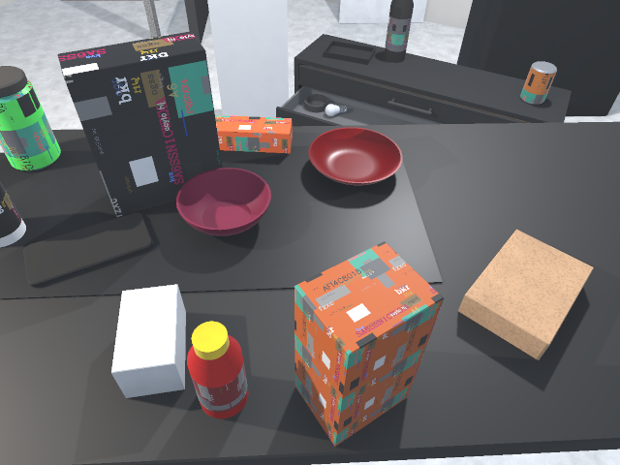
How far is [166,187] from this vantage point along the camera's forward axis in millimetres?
652

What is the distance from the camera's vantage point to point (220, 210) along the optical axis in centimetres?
65.5

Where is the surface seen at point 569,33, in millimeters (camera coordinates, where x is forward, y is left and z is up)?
(1947, -1077, 828)

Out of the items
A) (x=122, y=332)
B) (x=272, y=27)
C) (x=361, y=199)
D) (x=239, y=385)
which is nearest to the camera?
(x=239, y=385)

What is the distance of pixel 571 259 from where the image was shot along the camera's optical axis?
0.57 meters

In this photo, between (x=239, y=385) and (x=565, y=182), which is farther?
(x=565, y=182)

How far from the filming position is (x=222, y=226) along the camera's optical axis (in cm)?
63.4

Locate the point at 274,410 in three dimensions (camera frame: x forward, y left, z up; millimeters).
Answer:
(464, 35, -176)

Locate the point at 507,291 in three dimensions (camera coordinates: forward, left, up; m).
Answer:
(0.532, -0.224, -0.067)

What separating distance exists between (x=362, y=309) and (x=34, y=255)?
453 mm

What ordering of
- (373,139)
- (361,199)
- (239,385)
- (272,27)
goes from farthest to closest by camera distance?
(272,27) → (373,139) → (361,199) → (239,385)

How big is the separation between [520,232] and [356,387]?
34.9 centimetres

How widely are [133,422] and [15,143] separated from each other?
1.502ft

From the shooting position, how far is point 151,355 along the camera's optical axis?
44.4 centimetres

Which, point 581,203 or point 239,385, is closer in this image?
point 239,385

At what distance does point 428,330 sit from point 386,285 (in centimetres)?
5.8

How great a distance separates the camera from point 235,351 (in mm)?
414

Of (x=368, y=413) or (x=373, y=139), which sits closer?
(x=368, y=413)

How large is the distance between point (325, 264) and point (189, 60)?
29.5cm

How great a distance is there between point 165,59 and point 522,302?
0.49m

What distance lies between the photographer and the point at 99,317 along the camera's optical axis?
53.6cm

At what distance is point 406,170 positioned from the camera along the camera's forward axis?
29.05 inches

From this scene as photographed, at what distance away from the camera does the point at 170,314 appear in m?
0.48
